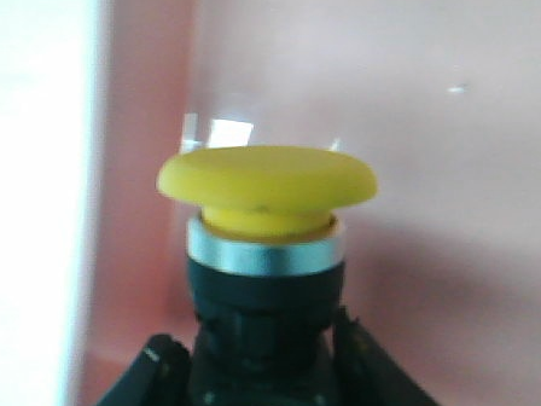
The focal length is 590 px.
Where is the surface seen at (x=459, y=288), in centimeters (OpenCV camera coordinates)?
(7.9, 3.6, 25.3)

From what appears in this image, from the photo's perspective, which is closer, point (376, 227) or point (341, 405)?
point (341, 405)

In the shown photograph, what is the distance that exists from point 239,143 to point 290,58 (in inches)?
1.58

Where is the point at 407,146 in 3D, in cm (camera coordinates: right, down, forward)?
(5.6, -2.3, 24.8)

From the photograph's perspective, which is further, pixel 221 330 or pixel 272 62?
pixel 272 62

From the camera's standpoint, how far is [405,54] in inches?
9.60

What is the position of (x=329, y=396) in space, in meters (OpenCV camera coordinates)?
(0.009, 0.031, 0.096)

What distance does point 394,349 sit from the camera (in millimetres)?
256

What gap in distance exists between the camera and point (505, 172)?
0.248 meters

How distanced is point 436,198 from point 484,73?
0.053m

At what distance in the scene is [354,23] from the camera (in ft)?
0.796

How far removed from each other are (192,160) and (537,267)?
0.644 feet

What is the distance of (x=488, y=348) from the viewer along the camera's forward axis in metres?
0.254

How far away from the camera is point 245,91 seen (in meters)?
0.247

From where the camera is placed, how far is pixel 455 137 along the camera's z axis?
9.72 inches

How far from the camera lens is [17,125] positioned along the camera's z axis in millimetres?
255

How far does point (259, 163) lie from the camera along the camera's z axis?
0.100m

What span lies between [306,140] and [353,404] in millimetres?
172

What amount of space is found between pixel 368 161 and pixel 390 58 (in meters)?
0.042

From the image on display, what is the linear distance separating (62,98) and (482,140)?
176 mm

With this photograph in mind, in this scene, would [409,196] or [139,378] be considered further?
[409,196]
